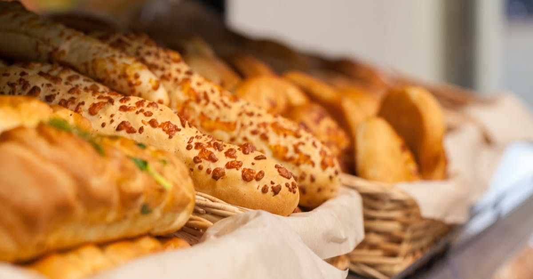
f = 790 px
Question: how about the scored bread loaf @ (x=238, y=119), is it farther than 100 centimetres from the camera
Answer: no

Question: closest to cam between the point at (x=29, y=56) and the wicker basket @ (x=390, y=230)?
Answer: the point at (x=29, y=56)

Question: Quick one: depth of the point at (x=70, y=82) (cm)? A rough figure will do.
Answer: roughly 66 centimetres

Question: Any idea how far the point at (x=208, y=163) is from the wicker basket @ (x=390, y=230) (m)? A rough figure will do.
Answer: roughly 0.27 metres

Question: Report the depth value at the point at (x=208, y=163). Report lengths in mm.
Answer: roughly 641 millimetres

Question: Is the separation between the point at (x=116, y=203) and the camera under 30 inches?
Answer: yes

